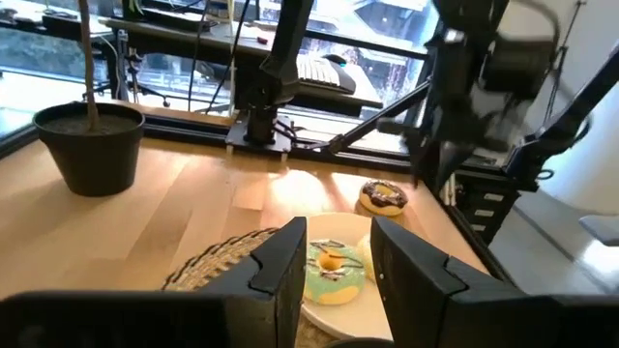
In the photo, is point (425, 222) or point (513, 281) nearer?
point (513, 281)

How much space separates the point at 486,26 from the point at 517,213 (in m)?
2.790

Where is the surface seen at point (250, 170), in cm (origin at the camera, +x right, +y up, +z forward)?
(-11.2, 1.2, 56.3)

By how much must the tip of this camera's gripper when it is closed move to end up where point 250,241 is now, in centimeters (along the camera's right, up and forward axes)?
(-8.9, -6.2, 28.9)

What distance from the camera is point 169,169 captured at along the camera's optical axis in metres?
0.514

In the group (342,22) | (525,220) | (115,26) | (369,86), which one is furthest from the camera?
(342,22)

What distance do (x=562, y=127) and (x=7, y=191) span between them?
36.39 inches

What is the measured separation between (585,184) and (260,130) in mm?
3346

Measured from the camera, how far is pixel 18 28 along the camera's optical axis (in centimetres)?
141.7

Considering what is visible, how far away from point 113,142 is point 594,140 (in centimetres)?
354.1

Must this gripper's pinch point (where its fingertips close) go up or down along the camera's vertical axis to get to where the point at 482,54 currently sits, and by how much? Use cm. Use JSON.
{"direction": "up", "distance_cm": 17.6}

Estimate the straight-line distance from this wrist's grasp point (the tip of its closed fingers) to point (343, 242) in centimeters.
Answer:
32.1

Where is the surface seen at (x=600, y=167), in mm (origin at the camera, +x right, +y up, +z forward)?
(2475, 82, 2664)

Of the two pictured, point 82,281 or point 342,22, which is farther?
point 342,22

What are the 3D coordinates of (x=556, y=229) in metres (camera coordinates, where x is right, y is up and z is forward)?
(1.992, -0.427, 2.525)

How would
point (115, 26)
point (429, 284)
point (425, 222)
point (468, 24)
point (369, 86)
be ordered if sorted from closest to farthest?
point (429, 284), point (468, 24), point (425, 222), point (115, 26), point (369, 86)

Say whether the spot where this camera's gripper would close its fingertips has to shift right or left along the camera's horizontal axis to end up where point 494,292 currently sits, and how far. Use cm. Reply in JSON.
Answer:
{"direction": "right", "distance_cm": 2.4}

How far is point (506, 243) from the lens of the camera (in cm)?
221.3

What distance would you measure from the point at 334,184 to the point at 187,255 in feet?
0.974

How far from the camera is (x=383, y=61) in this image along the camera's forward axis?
10.920 feet

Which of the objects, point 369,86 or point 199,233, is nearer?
point 199,233

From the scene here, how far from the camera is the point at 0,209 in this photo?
0.368 m

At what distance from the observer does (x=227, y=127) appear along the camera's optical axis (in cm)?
66.5

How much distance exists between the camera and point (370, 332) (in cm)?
30.0

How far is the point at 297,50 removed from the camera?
547 millimetres

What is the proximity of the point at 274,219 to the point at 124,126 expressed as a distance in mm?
245

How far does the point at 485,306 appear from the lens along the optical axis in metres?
0.049
